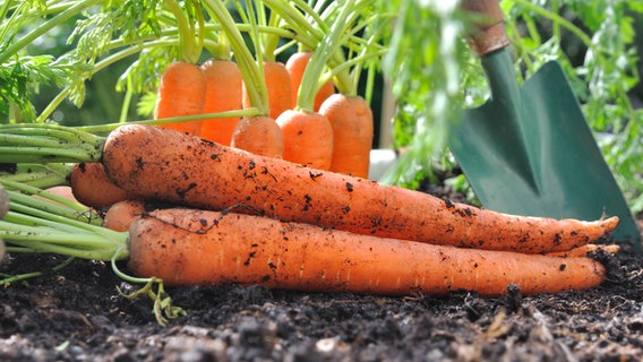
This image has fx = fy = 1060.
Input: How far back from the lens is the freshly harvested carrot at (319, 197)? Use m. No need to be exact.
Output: 0.40 m
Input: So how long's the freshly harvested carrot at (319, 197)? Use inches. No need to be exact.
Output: 7 in
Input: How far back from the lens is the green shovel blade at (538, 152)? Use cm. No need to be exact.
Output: 49 cm
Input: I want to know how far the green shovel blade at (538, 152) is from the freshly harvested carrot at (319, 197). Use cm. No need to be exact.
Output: 14 cm
